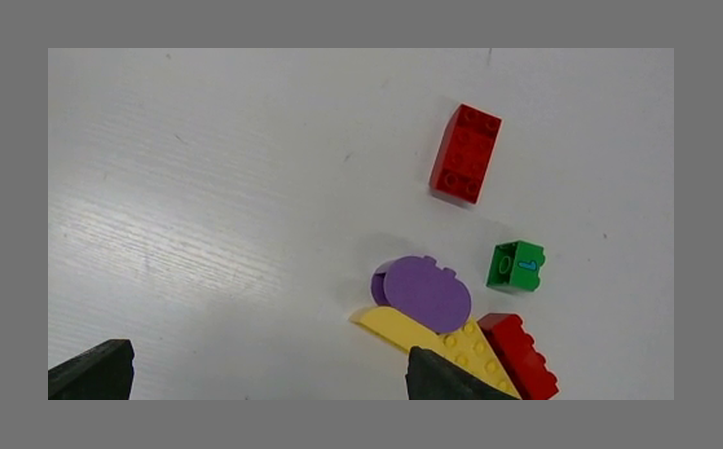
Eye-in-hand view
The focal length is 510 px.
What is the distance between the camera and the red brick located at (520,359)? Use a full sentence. The red brick located at (520,359) is at a depth of 0.341 m.
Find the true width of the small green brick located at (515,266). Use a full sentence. In reality, the small green brick located at (515,266) is 0.033 m wide.
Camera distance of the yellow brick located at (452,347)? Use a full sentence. The camera is separated from the yellow brick located at (452,347) by 0.345 m.
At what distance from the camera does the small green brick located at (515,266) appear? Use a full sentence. The small green brick located at (515,266) is at a depth of 0.341 m.
